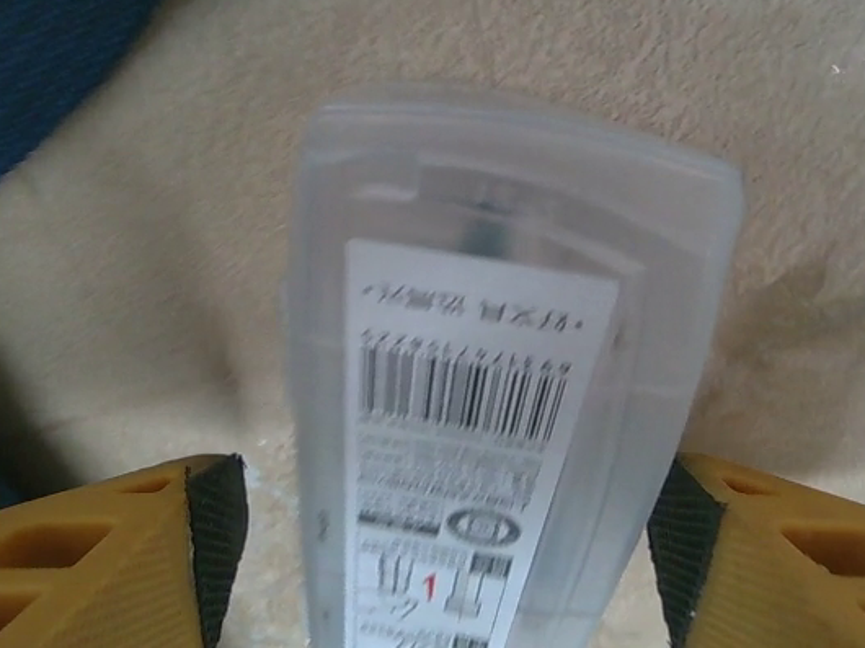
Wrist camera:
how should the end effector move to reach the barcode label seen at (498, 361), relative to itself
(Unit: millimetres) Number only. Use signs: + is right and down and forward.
+5, -31, -13
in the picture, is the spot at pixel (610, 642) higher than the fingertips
no
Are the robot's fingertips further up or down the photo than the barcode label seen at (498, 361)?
down
